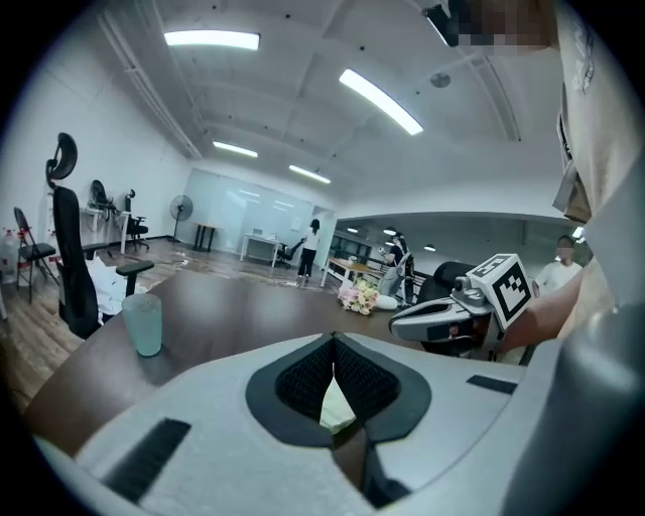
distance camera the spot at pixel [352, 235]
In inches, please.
218.1in
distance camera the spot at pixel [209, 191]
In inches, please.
148.7in
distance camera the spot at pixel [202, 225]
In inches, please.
142.5in
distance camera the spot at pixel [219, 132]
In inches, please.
123.2in
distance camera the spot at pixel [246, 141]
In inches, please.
143.1in
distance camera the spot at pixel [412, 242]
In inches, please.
203.0in
